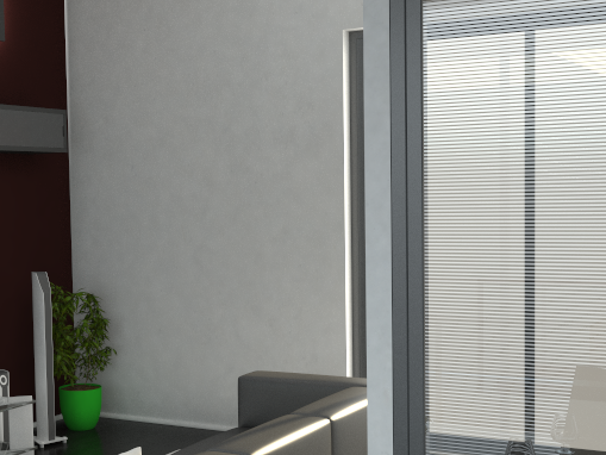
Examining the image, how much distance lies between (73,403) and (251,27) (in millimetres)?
2880

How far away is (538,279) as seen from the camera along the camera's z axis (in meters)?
1.84

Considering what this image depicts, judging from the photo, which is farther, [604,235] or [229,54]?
[229,54]

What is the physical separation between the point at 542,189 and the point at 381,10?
433mm

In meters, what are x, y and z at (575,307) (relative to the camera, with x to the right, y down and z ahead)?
(0.45, 0.14, 1.82)

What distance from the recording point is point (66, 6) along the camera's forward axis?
7.84 m

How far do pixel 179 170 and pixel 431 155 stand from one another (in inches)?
223

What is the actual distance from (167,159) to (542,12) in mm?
5849

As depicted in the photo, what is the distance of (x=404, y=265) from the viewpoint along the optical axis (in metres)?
1.94

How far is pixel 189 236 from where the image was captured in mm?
7457

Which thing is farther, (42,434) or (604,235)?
(42,434)

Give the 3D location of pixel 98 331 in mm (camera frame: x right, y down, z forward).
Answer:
(-1467, 747, 7457)

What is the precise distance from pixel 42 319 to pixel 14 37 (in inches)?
79.9

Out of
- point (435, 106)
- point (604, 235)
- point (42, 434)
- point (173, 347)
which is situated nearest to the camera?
point (604, 235)

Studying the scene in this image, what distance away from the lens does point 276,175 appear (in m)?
7.14

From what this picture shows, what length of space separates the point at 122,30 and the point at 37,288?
2.03 meters

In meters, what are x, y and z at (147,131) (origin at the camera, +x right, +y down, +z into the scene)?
(-1.13, -0.69, 7.58)

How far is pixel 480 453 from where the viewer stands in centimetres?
190

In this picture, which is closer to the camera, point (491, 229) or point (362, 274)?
point (491, 229)

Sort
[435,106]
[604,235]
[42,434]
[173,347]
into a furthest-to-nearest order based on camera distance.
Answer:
1. [173,347]
2. [42,434]
3. [435,106]
4. [604,235]

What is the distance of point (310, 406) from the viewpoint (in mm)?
4945

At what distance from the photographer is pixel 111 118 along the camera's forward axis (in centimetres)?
771

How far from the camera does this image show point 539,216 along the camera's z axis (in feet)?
6.04
